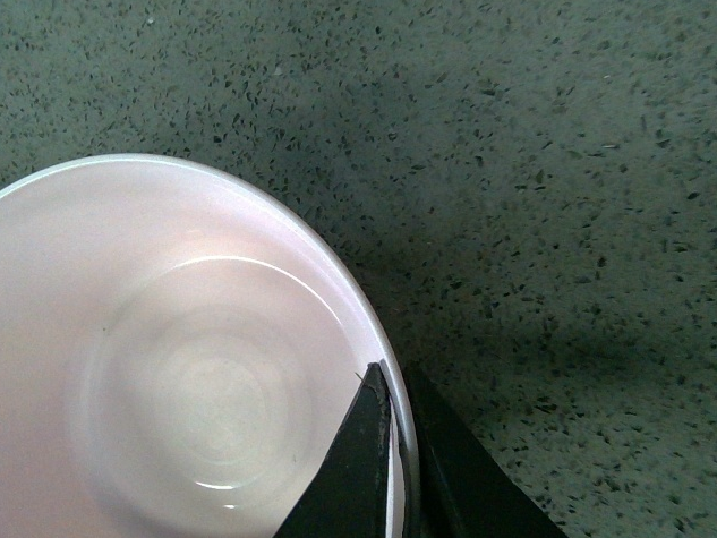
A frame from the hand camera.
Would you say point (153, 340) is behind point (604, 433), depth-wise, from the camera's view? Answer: Yes
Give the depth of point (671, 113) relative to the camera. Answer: About 12.1 centimeters
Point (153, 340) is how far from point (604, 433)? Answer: About 12.9 centimeters
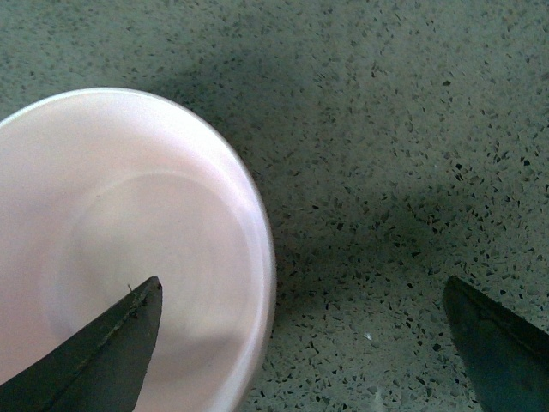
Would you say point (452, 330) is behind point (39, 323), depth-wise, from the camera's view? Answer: No
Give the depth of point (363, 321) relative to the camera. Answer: About 12.2 centimeters
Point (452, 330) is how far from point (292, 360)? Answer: About 5.4 centimeters
